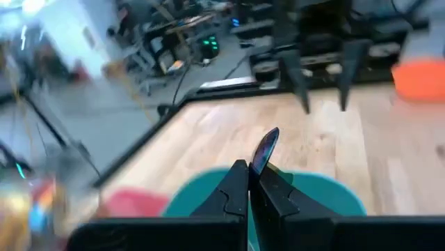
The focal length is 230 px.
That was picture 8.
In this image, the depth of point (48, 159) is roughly 278.6 centimeters.
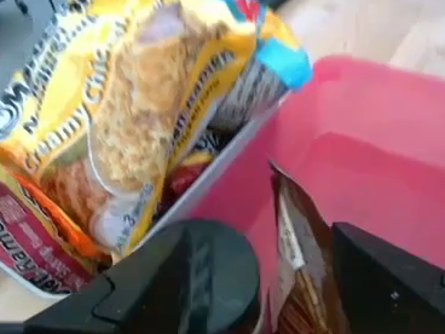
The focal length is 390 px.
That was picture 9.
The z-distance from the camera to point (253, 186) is 26.7 centimeters.
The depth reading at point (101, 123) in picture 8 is 356.4 centimeters.
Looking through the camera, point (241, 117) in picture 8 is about 63.8 centimeters away.
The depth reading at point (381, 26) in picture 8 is 25.4 centimeters.
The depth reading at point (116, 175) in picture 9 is 17.9 centimeters.
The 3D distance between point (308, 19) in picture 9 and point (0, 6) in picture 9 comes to 295.4 centimeters.
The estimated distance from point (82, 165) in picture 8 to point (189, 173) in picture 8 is 250.7 centimeters.
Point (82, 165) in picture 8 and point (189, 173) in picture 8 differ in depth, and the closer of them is point (189, 173) in picture 8.
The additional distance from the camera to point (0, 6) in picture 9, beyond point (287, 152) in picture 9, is 242.3 centimeters.
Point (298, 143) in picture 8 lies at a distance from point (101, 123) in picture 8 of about 374.5 centimeters.
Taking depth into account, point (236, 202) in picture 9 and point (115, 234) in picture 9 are 9.4 centimeters apart.
